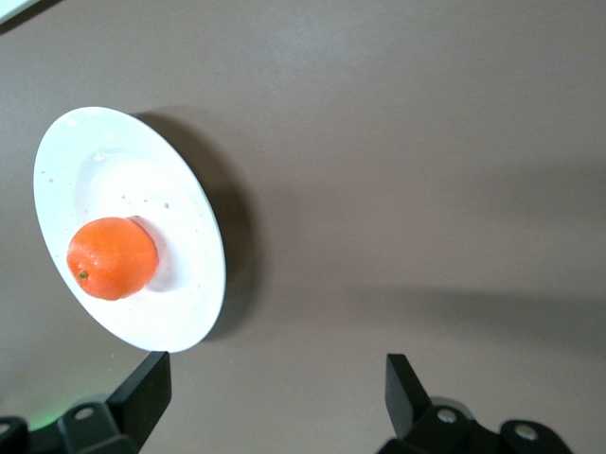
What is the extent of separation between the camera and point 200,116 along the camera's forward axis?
0.936 feet

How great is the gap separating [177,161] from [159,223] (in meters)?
0.09

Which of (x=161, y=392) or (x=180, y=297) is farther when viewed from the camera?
(x=180, y=297)

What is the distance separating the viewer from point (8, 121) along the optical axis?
1.273 ft

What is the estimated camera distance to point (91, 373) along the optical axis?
0.49 metres

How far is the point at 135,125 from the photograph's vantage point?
28.5cm

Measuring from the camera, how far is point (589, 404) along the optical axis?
9.13 inches

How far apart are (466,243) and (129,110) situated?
0.29 m

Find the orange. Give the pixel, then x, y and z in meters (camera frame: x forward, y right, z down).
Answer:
(113, 257), at (0.311, -0.164, 0.025)

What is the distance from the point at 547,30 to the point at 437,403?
0.19 meters

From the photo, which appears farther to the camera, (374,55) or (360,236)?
(360,236)

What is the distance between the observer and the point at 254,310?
0.33 meters

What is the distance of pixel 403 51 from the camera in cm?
21.2

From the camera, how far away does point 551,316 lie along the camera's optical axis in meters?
0.23

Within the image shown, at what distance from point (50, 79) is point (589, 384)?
494 millimetres

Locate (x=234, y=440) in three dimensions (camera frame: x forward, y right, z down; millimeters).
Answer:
(402, -79, 234)

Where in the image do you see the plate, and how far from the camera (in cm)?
(104, 160), 33.4 cm

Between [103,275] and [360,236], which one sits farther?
[103,275]

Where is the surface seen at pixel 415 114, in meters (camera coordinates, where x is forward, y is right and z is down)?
(0.221, 0.066, -0.069)
